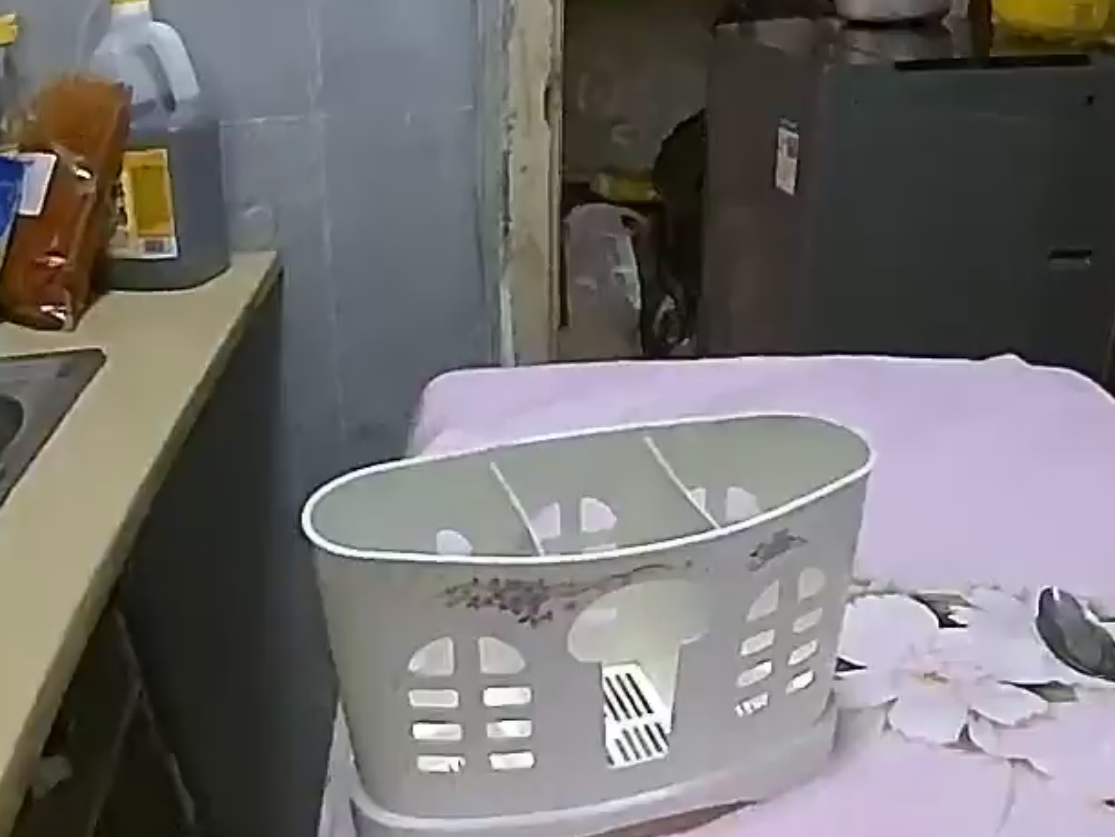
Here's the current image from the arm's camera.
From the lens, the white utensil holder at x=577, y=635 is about 33.3 centimeters away.
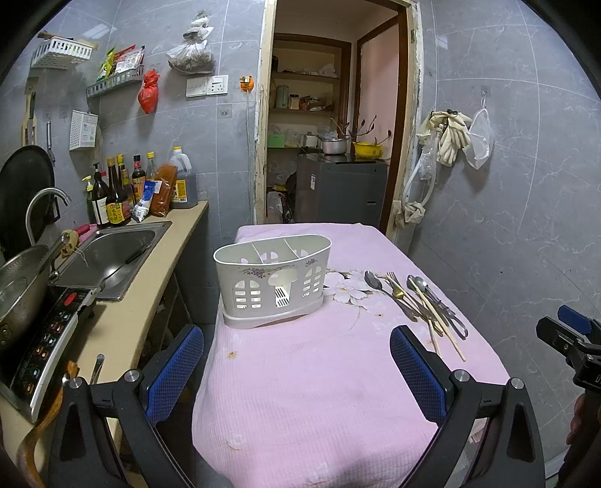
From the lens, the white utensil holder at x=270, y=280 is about 33.4 centimeters away.
